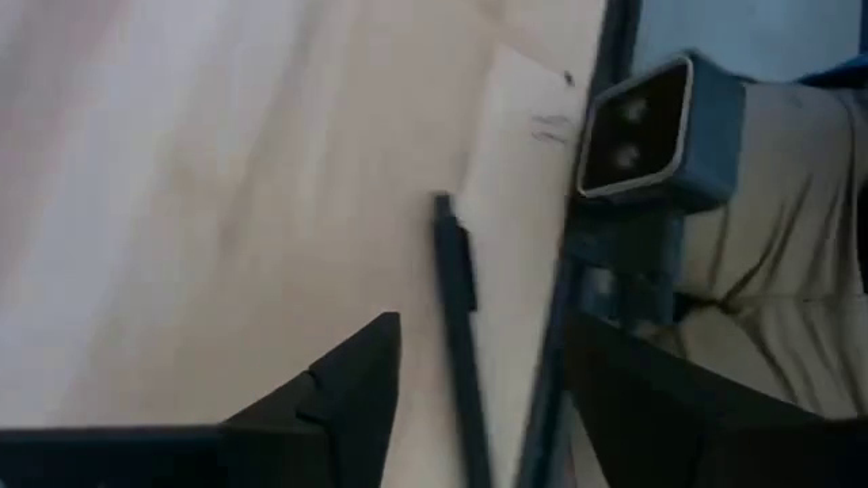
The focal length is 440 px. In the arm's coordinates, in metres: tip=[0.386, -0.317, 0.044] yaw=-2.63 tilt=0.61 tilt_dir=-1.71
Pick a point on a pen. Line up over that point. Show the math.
Pen: at (456, 319)
Going straight down, the gripper lands at: (427, 321)
Error right in the image ≈ 0.008 m
Error up in the image ≈ 0.000 m
Image right, in the arm's axes = (cos(yaw), sin(yaw)) = (cos(-2.63), sin(-2.63)) = (-0.872, -0.490)
Image up, in the arm's axes = (-sin(yaw), cos(yaw)) = (0.490, -0.872)
Move = error right · image right + error up · image up = 0.008 · (-0.872, -0.490) + 0.000 · (0.490, -0.872) = (-0.007, -0.004) m
Target = tip + move = (0.386, -0.317) + (-0.007, -0.004) = (0.379, -0.321) m
Length of the move = √((-0.007)² + (-0.004)²) = 0.008 m
Already lined up (within 0.02 m)? 0.008 < 0.02, so yes
